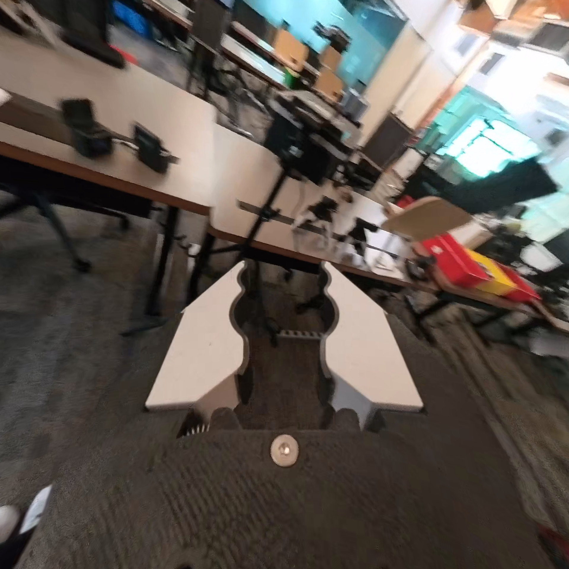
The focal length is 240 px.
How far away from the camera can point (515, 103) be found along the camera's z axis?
488.1 centimetres

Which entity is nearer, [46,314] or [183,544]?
[183,544]

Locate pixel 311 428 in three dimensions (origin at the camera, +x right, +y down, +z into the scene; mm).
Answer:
(141, 756, 1255)

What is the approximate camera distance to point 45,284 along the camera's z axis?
41.26 inches

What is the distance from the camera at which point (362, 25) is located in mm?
4651

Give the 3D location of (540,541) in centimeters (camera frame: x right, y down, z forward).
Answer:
(126.5, 127.3, 118.0)

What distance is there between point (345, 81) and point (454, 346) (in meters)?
5.345

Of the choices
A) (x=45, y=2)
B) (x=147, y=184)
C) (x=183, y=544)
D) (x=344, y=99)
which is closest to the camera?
(x=183, y=544)

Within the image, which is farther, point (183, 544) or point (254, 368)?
point (254, 368)

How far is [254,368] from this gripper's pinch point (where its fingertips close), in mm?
1247

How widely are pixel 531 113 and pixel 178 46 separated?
677.7 cm

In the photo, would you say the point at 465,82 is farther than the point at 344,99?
Yes

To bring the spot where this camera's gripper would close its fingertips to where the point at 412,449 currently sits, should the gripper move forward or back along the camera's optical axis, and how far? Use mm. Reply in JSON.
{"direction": "back", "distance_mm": 100}

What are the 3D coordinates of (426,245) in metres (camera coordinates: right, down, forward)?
(0.872, -0.240, 1.471)

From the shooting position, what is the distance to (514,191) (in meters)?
0.747

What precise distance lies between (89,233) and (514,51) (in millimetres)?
6353

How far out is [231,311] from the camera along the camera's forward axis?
0.307ft

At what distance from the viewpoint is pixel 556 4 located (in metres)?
3.407

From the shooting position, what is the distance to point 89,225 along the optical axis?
1313mm

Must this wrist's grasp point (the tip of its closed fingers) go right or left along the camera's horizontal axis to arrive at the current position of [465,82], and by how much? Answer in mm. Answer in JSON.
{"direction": "right", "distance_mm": 3774}

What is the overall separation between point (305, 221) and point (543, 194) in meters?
0.775

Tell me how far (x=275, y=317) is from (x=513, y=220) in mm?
4899

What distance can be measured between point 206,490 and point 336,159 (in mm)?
630

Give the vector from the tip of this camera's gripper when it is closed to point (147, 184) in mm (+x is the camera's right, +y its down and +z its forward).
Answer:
(-334, -230, 428)

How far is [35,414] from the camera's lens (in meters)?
0.808

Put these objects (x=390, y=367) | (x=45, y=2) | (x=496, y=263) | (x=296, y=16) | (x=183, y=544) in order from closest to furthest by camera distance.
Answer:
(x=183, y=544) < (x=390, y=367) < (x=45, y=2) < (x=496, y=263) < (x=296, y=16)

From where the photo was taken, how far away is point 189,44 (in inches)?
121.37
